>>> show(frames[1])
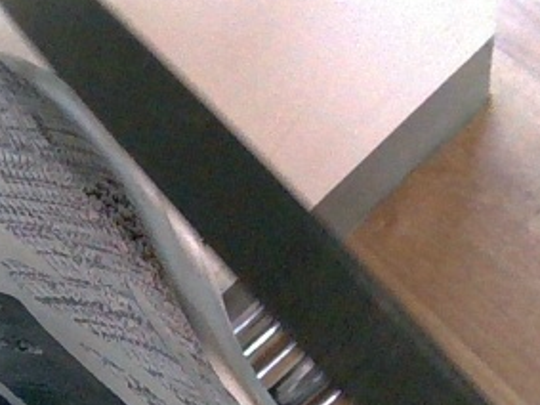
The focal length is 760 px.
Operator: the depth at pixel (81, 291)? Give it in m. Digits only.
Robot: 0.114
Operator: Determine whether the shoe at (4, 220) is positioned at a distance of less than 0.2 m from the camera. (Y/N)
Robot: Y
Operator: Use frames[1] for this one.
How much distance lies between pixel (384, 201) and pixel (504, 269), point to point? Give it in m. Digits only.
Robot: 0.129
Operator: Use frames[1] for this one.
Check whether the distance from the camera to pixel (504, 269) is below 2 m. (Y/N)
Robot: Y
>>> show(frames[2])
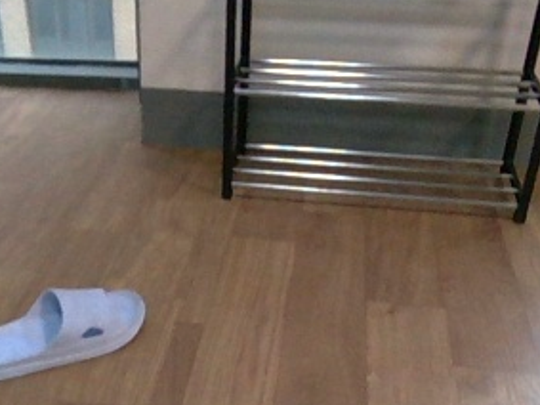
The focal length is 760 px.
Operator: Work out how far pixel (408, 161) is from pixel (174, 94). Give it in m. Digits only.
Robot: 0.445
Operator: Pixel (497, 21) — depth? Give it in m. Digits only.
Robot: 1.365
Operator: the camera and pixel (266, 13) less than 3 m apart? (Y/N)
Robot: Y
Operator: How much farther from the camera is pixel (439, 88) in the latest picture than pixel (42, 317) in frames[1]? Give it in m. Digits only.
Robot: 1.289
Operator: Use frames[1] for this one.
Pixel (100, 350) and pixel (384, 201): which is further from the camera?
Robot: pixel (384, 201)
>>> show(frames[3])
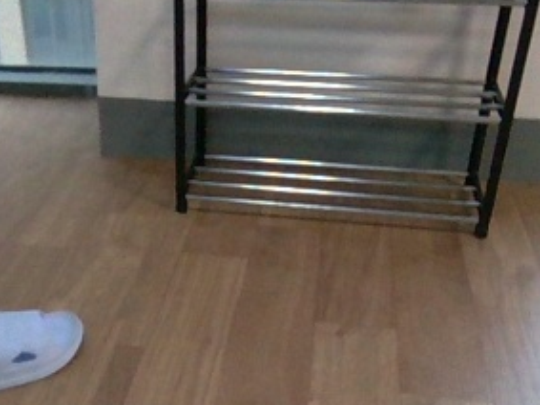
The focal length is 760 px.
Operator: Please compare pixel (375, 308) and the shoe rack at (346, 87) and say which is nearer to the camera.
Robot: pixel (375, 308)
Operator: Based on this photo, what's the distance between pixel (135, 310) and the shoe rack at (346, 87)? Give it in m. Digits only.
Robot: 0.591
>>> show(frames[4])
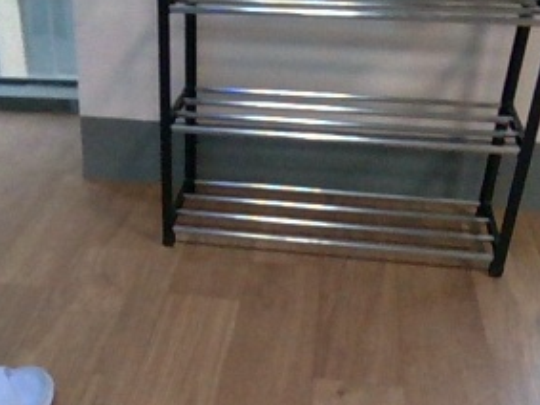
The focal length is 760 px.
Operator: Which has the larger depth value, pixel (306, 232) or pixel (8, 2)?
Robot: pixel (8, 2)
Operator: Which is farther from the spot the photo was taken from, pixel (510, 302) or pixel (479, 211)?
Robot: pixel (479, 211)
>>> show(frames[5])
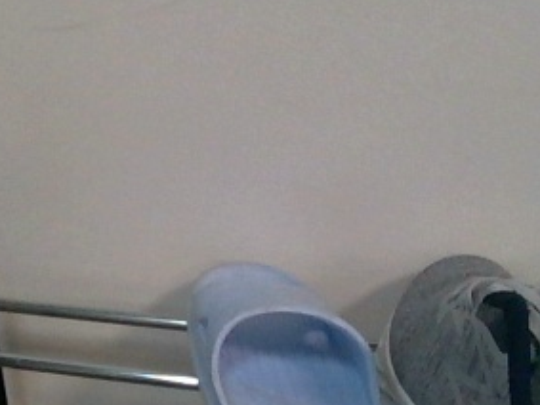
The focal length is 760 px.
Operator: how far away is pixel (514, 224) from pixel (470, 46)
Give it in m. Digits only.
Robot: 0.118
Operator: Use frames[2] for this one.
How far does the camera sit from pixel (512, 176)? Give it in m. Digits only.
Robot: 1.402
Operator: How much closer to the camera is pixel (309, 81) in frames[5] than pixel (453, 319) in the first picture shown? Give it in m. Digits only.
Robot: 0.237
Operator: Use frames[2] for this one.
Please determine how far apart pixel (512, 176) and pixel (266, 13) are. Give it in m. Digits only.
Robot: 0.513
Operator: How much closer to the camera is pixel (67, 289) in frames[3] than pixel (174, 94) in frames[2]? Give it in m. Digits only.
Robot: 0.352
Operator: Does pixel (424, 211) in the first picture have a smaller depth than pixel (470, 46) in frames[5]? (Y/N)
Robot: N
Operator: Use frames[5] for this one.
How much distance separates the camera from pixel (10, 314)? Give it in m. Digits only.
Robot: 0.551
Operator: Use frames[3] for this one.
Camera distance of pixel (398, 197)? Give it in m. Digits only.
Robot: 1.388
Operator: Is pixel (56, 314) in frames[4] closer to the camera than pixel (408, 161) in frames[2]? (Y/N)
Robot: Y
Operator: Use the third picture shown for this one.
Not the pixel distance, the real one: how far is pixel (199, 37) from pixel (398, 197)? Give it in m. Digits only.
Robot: 0.447
